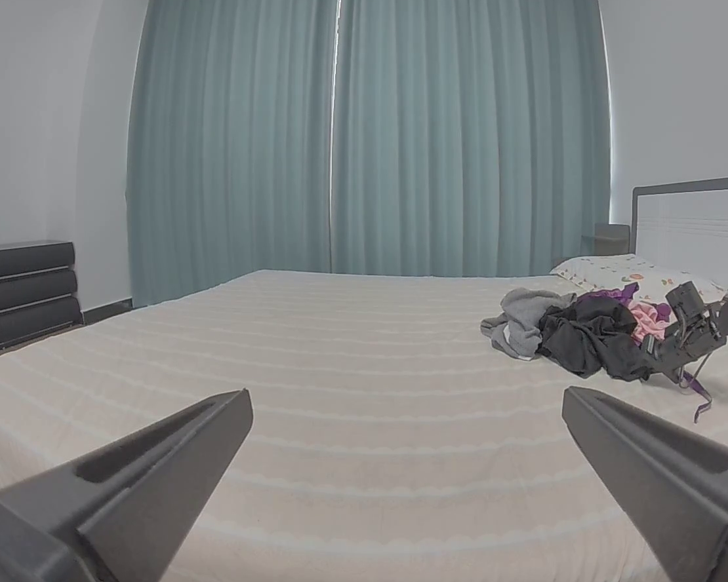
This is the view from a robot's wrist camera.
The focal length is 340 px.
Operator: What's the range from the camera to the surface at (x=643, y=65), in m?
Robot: 1.104 m
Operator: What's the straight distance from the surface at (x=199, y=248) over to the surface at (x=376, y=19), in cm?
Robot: 190.5 cm
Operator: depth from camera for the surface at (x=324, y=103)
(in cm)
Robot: 184.9 cm
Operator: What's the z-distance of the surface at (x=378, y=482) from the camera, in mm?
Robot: 389 mm
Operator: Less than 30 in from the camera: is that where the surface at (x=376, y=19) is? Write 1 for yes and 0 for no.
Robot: 0
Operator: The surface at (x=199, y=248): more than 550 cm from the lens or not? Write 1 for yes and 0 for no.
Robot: 0
